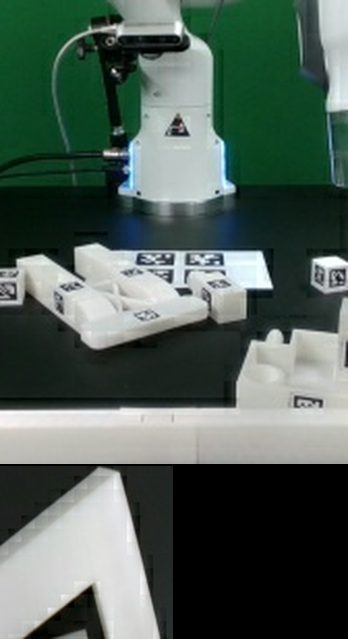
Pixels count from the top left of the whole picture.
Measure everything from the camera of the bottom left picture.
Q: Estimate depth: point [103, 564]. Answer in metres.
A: approx. 0.109 metres
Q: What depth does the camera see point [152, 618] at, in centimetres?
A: approx. 11.5 centimetres
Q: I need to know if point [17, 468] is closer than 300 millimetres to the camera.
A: yes
